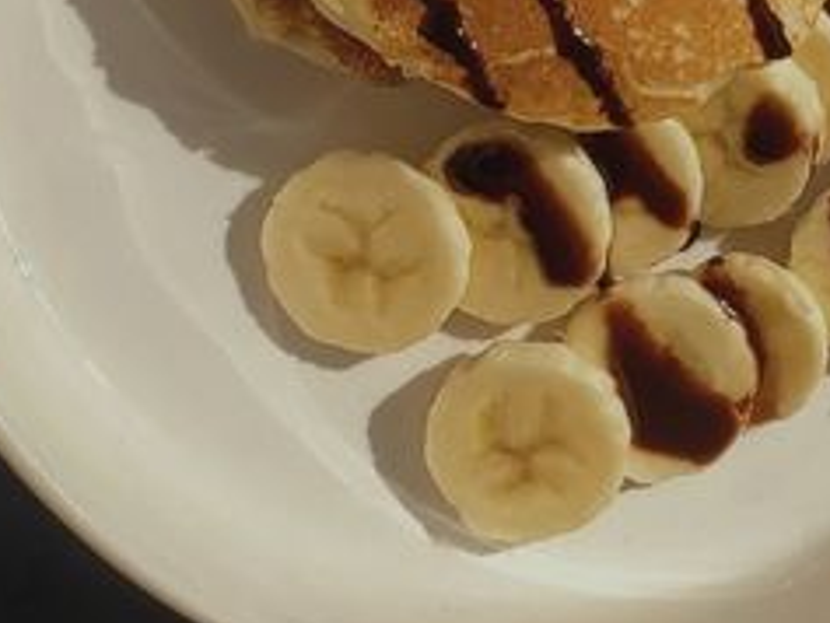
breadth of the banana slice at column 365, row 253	30 millimeters.
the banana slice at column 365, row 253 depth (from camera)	514 millimeters.
